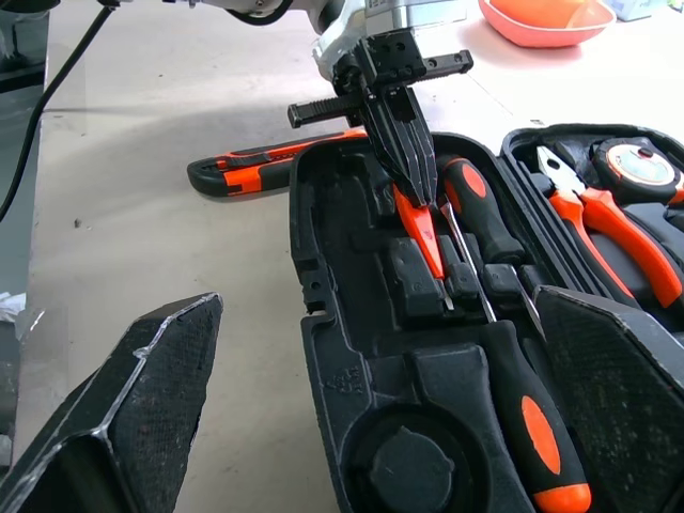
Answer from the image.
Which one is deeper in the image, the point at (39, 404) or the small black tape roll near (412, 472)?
The point at (39, 404)

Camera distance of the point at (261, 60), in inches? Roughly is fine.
16 in

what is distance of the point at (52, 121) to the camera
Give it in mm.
329 mm

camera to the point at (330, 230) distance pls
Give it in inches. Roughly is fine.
10 in

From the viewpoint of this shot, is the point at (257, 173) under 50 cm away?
Yes

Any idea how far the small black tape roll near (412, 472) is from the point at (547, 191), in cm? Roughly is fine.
19 cm

